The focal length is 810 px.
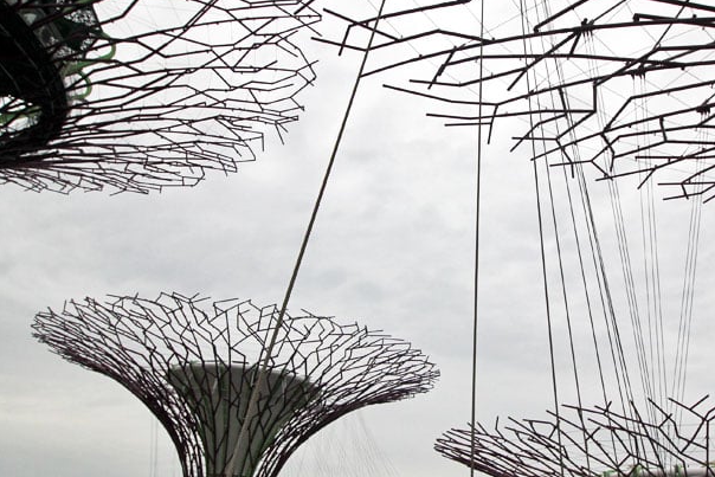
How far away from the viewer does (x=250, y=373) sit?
17.3 m

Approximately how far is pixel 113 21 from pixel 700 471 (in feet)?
45.5

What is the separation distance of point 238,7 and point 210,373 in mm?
8568

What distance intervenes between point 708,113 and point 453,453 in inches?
394

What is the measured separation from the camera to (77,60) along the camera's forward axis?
36.5ft

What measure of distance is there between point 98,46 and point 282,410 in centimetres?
913

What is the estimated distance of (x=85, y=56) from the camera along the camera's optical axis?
12.2 metres

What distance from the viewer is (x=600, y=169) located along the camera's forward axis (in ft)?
32.6

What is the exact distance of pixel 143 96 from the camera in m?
11.5

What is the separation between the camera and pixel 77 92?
43.8 ft

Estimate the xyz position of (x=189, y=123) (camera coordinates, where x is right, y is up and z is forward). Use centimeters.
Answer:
(-249, 172, 1267)

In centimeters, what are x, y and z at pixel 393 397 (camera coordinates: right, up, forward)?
(86, -362, 1829)

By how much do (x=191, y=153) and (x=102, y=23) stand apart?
414 cm

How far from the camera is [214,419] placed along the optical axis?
1680 cm

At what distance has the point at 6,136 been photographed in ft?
42.0

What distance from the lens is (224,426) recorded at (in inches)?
665

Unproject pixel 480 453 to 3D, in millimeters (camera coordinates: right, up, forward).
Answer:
(2503, -4371, 16078)

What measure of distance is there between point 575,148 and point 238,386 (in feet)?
33.1
